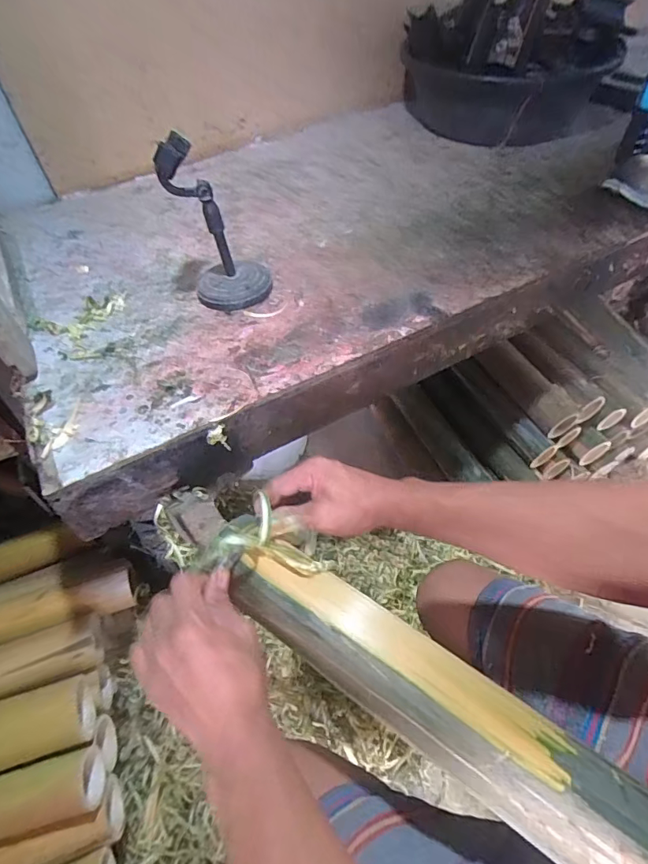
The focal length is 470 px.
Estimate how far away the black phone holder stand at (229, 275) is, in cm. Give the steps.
Edges: (158, 143), (258, 304)
Real size ≈ 25.3 cm
Size in the image = √((258 − 158)² + (304 − 143)²) = 190 px
Depth = focal length × real size ÷ size in the image = 470 × 25.3 ÷ 190 = 62.6 cm
